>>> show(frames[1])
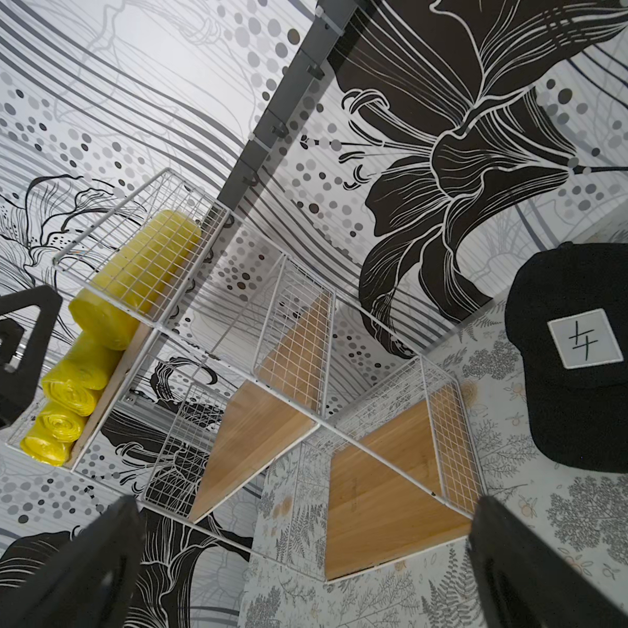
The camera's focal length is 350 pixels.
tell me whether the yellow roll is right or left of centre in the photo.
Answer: left
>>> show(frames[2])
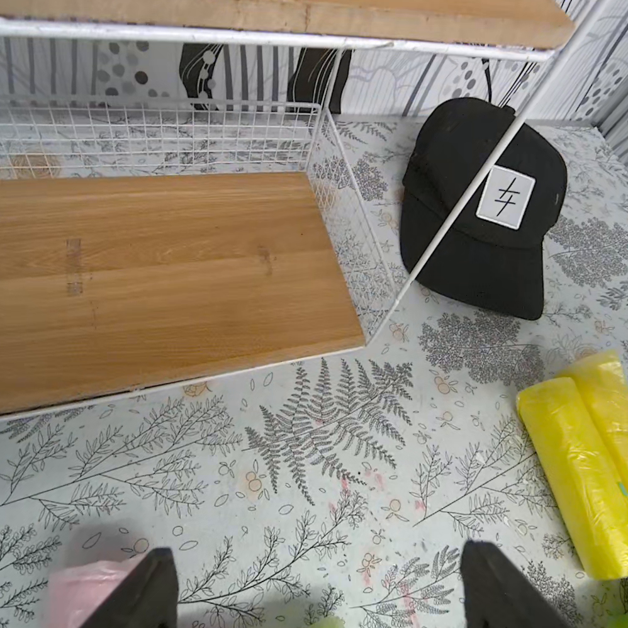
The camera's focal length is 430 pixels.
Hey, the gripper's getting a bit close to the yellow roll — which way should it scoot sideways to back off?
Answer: left
